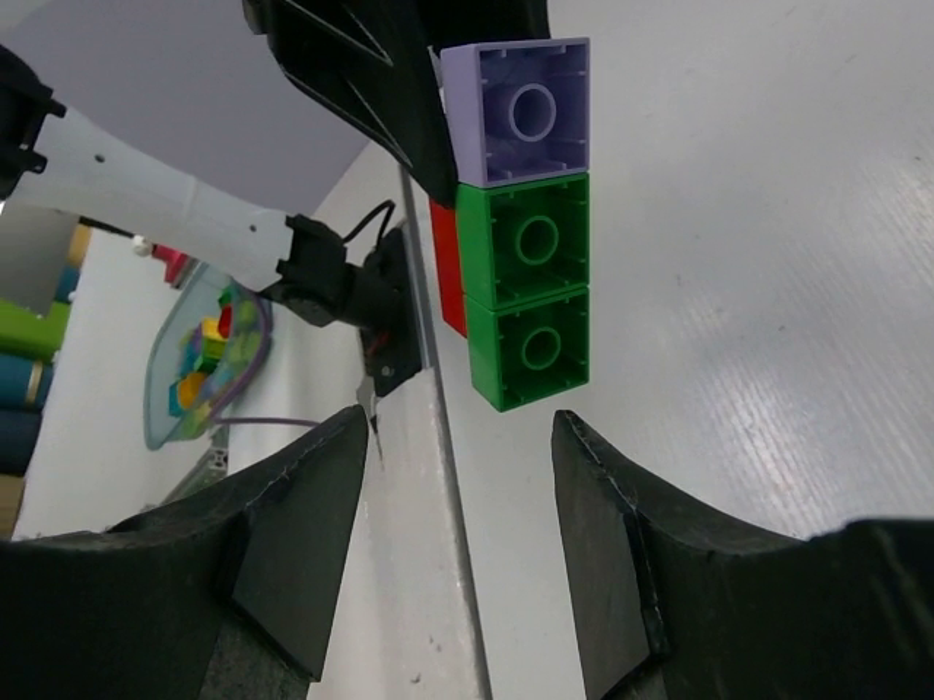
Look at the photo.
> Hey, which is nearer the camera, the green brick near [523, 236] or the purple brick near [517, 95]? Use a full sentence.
Out of the green brick near [523, 236] and the purple brick near [517, 95], closest to the camera is the purple brick.
